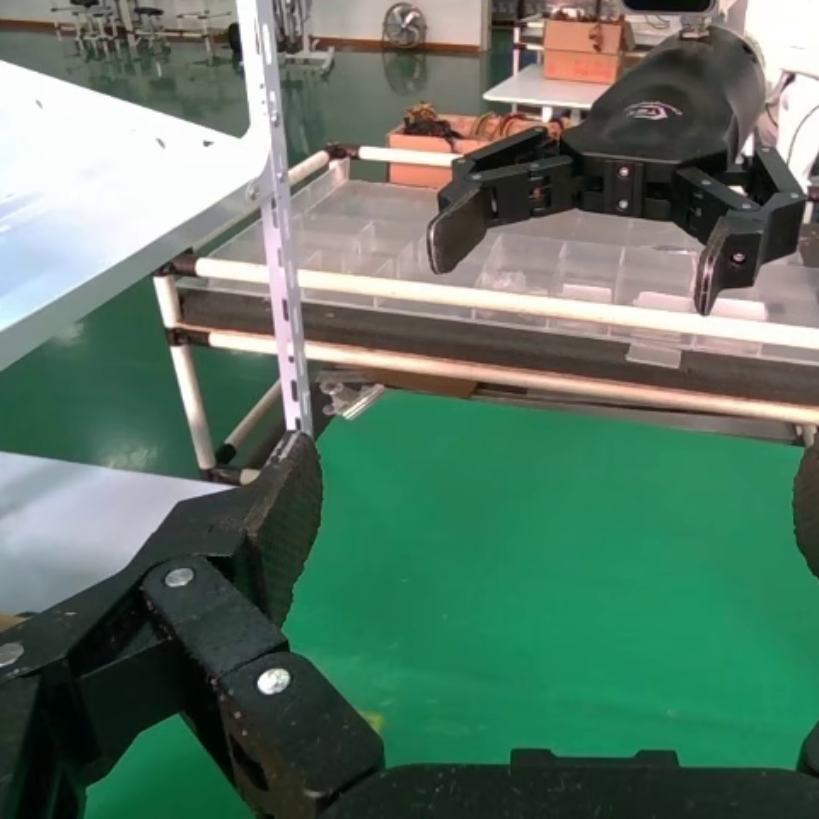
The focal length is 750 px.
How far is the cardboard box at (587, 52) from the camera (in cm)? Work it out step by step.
Real size ≈ 38.3 cm
Endpoints: (545, 52), (625, 52)
Apparent size = 625 - 545 = 80 px
Distance = focal length × real size / apparent size = 750 × 38.3 / 80 = 359.1 cm
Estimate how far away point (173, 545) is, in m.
0.115
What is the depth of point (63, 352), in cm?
229.1
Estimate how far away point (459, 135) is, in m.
1.724
